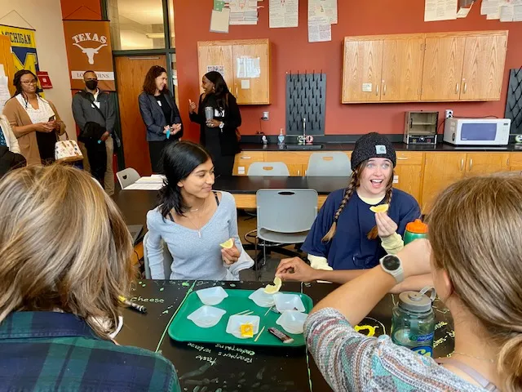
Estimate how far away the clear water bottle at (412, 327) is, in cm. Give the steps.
Edges: (413, 291), (414, 351)
Real size across the line of sight ≈ 16.9 cm
Size in pixels = √((414 - 413)² + (351 - 291)²) = 60 px
Focal length ≈ 380 px
Distance from the camera = focal length × real size / size in pixels = 380 × 16.9 / 60 = 107.0 cm
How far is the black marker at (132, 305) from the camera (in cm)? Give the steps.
Edges: (118, 298), (146, 312)
Real size across the line of sight ≈ 10.6 cm
Size in pixels = √((146 - 118)² + (312 - 298)²) = 31 px
Distance from the camera = focal length × real size / size in pixels = 380 × 10.6 / 31 = 129.9 cm
